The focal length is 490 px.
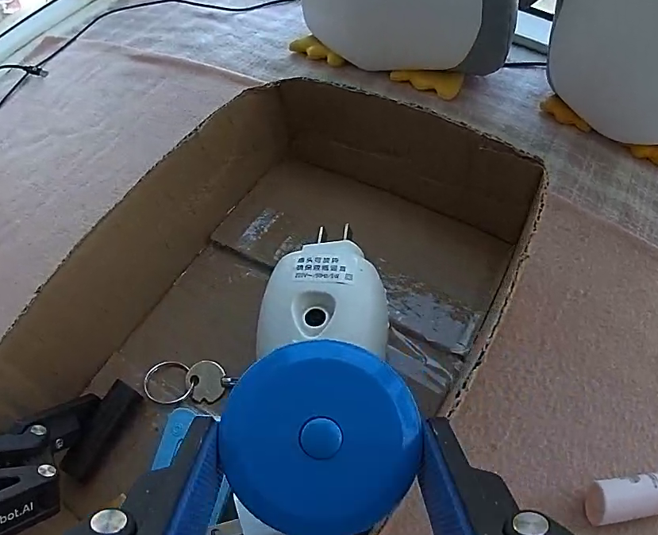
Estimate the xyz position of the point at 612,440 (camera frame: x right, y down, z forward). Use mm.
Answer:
(136, 80, 194)

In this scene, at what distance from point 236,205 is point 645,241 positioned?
0.823 feet

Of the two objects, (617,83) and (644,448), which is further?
(617,83)

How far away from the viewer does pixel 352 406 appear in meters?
0.111

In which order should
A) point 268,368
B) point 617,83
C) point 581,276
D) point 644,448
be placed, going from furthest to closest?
point 617,83
point 581,276
point 644,448
point 268,368

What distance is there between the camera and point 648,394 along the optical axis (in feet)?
0.673

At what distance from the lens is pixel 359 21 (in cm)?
33.6

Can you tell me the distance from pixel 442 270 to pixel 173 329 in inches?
5.58

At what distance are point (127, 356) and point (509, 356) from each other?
193mm

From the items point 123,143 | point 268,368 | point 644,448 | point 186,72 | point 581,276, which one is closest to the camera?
point 268,368

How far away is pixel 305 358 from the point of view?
0.116 m

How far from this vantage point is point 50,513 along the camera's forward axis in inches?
5.52

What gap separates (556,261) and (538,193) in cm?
6.1

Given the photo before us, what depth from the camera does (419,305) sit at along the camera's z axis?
237 mm

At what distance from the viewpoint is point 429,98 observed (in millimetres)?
348

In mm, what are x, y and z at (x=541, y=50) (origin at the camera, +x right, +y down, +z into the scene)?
(190, -197, 379)

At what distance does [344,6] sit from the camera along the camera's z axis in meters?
0.335

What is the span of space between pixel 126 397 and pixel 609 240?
279mm

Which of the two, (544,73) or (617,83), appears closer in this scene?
(617,83)

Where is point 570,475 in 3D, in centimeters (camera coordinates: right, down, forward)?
(11.0, 9.2, 18.8)

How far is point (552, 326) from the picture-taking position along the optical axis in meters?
0.232

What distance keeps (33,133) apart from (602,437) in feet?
1.566

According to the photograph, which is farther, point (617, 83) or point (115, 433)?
point (617, 83)
